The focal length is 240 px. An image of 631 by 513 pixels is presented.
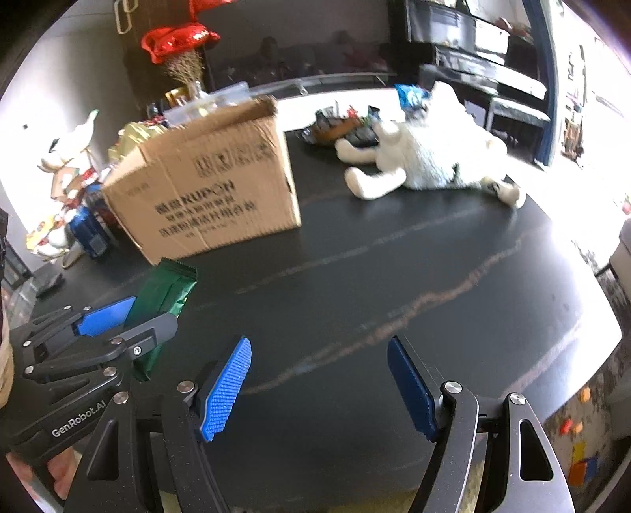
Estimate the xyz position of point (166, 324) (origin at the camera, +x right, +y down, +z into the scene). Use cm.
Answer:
(-9.5, 3.3, 12.7)

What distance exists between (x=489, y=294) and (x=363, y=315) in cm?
14.9

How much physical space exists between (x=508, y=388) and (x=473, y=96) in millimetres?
1797

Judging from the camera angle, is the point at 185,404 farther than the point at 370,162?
No

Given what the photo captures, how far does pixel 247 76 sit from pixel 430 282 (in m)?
1.68

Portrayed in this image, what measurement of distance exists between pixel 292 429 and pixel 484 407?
157 mm

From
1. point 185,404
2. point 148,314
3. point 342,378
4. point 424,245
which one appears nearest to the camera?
point 185,404

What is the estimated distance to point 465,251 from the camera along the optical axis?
0.869 feet

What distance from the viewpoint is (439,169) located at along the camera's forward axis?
0.31m

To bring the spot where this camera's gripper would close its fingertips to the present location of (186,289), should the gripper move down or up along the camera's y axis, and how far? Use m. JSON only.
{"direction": "up", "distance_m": 0.024}

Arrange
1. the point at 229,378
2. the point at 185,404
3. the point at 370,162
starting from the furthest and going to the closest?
1. the point at 370,162
2. the point at 229,378
3. the point at 185,404

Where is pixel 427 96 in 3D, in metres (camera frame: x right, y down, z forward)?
(0.259, -0.421, 0.427)

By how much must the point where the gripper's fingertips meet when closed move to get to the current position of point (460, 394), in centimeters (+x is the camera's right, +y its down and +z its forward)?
(4.8, 0.6, -6.2)

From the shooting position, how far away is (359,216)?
32.2cm

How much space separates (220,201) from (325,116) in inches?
12.68

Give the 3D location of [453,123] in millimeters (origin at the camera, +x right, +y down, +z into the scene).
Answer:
(220, -242, 298)

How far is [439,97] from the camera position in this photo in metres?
0.28

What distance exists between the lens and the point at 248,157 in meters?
0.22

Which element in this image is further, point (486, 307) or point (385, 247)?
point (385, 247)

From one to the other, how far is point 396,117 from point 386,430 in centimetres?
160.5

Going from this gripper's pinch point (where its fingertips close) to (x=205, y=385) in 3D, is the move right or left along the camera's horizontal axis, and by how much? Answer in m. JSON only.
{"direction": "left", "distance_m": 0.043}

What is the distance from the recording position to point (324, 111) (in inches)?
18.05

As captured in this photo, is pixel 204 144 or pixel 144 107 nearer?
pixel 204 144

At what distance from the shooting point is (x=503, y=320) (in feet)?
0.66

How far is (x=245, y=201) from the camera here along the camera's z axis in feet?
0.88

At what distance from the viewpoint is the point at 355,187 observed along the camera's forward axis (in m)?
0.33

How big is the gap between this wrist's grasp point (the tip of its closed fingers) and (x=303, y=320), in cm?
10.7
